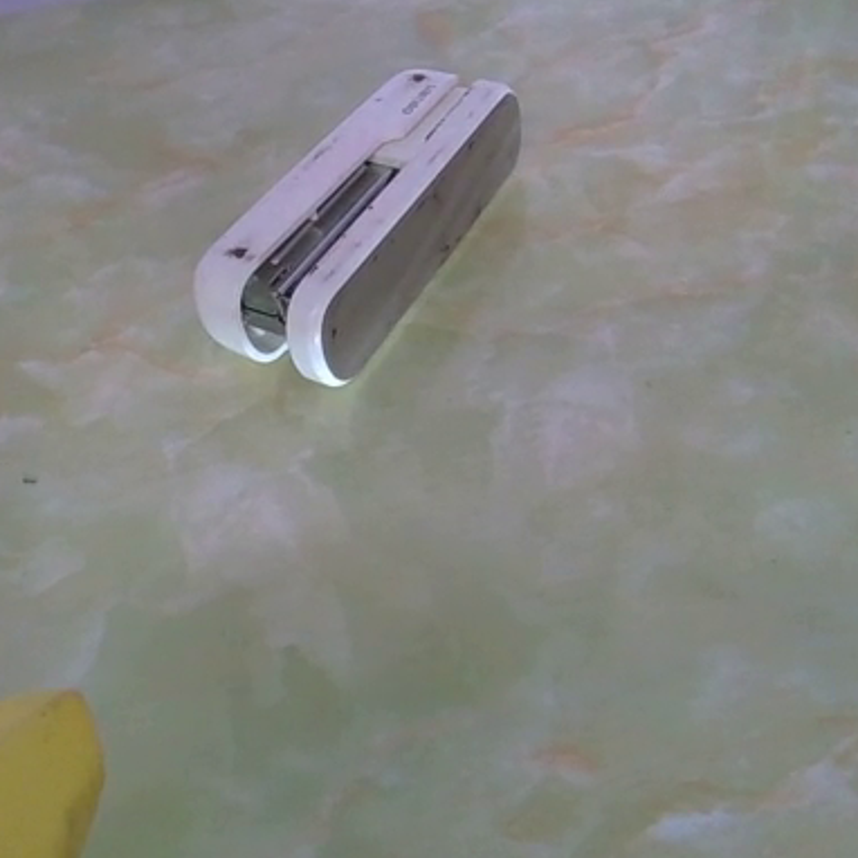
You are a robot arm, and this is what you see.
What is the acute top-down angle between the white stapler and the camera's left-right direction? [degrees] 60°
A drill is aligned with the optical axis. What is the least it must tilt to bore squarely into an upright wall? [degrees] 51°
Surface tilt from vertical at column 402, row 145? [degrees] 87°
